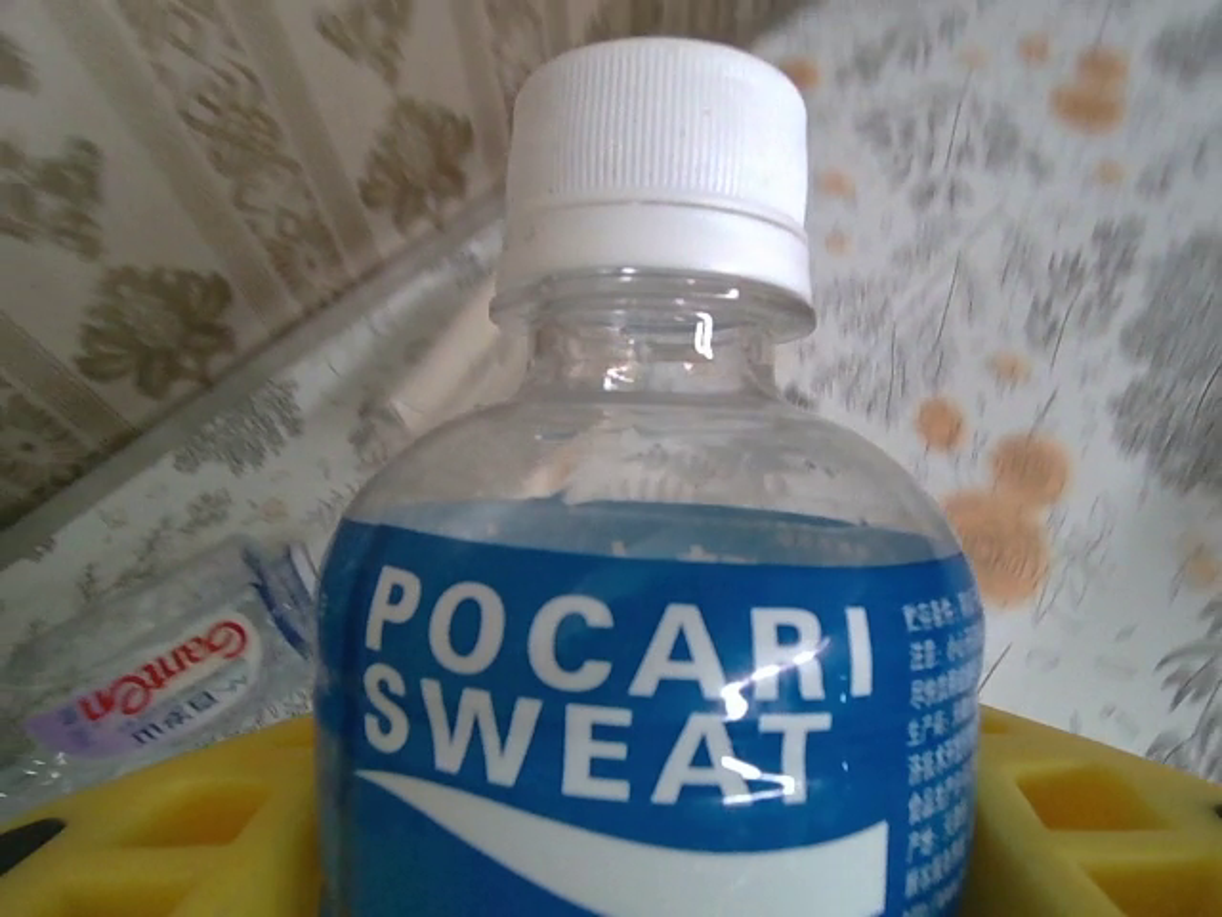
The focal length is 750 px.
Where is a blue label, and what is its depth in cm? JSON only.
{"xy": [566, 730], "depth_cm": 5.1}
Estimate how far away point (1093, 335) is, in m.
0.330
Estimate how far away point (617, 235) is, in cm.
7.8
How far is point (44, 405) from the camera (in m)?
0.303
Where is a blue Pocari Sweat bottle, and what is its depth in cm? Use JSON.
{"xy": [652, 635], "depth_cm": 5.3}
